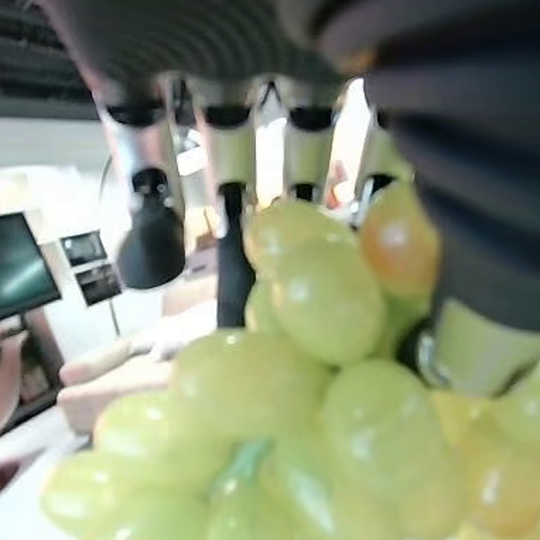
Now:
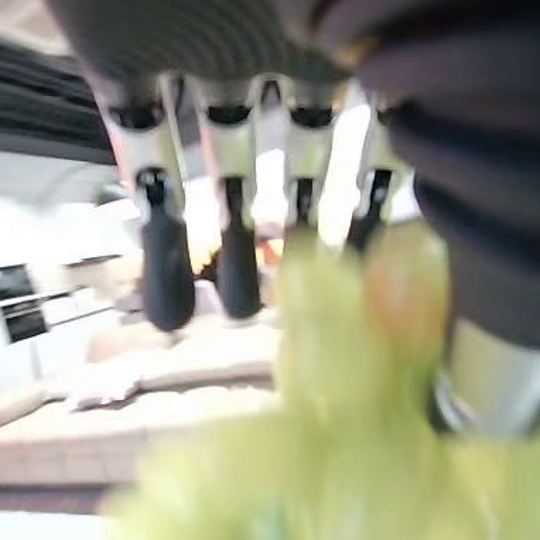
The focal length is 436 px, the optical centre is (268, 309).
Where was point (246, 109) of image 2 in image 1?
on the gripper
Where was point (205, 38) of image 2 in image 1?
on the gripper
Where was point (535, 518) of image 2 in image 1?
out of view
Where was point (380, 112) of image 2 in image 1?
on the gripper
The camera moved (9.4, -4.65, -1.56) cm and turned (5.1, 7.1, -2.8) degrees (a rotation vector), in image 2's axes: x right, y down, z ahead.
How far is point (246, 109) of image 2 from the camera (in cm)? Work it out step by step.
In image 1: it moves with the camera, so can't triangulate
Depth ≈ 9.8 cm
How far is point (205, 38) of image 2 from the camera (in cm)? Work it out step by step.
In image 1: it moves with the camera, so can't triangulate
Depth ≈ 6.1 cm
